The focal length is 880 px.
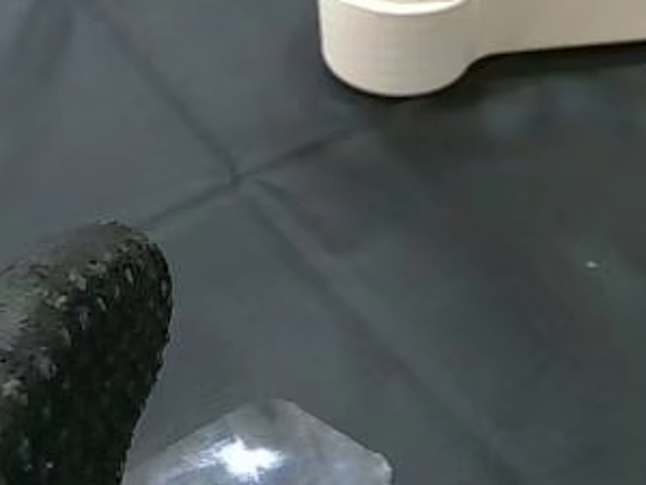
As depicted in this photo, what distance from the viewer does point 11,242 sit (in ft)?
0.779

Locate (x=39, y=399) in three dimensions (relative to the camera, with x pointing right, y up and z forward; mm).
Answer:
(-22, -12, 71)

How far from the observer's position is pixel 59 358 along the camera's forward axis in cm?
7.4

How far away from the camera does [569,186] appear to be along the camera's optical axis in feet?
0.799

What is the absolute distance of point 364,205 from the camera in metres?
0.242

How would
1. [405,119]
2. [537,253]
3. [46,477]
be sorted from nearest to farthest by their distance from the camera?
[46,477] → [537,253] → [405,119]

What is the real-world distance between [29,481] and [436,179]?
0.191 m

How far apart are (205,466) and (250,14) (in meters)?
0.178

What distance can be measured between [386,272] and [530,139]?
68mm

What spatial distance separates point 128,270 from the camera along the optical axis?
0.091m

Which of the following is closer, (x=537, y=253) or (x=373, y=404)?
(x=373, y=404)

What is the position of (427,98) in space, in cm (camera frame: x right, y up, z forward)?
(3.4, 4.6, 27.3)

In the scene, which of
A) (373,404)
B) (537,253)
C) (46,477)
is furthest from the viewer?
(537,253)

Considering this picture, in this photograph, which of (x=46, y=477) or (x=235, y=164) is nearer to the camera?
(x=46, y=477)

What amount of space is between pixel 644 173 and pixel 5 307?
0.208 meters

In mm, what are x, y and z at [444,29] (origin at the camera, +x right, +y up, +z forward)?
(37, 64, 257)

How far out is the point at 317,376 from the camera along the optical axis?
0.203 m

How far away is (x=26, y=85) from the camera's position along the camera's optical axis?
0.287 m

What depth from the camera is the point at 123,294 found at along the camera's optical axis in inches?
3.49

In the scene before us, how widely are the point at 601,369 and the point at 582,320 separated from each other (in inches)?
0.58

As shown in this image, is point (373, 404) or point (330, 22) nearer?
point (373, 404)

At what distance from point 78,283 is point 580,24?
231 millimetres

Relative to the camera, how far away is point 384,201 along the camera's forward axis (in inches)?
9.56
